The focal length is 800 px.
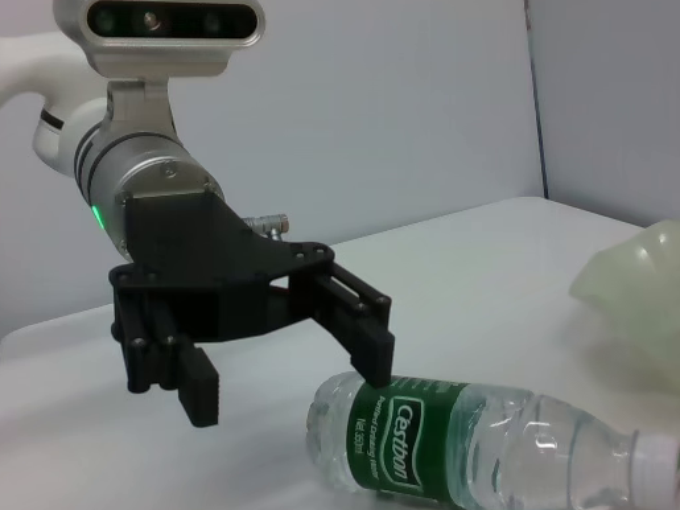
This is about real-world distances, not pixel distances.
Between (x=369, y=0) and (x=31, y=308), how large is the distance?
47.2 cm

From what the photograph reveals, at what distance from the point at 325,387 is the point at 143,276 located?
6.46 inches

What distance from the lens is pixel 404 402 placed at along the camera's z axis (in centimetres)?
39.2

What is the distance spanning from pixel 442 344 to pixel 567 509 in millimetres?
228

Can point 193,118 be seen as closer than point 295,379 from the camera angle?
No

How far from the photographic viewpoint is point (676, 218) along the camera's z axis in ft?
2.392

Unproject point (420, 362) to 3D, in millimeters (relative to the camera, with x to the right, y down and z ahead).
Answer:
(57, 76, 565)

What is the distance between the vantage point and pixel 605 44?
2.501 feet

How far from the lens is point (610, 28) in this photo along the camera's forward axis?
2.447 feet

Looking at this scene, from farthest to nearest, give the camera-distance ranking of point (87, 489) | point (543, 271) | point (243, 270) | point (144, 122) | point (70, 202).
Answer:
point (70, 202) → point (543, 271) → point (87, 489) → point (144, 122) → point (243, 270)

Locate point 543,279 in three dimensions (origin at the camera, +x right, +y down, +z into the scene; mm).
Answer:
(171, 21, 679)

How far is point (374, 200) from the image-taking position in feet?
2.944

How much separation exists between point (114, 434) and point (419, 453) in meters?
0.253

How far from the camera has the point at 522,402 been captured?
1.235 feet

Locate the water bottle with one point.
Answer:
(485, 443)

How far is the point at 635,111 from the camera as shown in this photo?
745mm

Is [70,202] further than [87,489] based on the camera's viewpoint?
Yes

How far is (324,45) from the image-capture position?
832mm

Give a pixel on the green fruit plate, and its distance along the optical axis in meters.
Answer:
(670, 307), 0.539 meters
